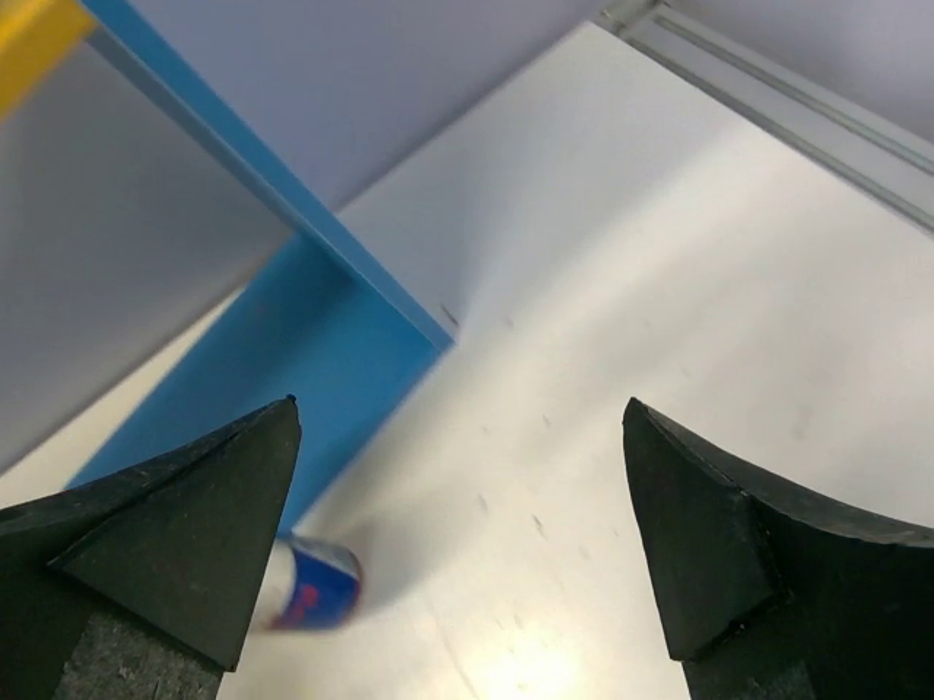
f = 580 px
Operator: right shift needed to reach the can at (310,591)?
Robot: nope
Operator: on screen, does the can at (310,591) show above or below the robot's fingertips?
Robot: Below.
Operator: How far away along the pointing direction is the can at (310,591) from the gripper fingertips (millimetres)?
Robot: Roughly 13 mm.
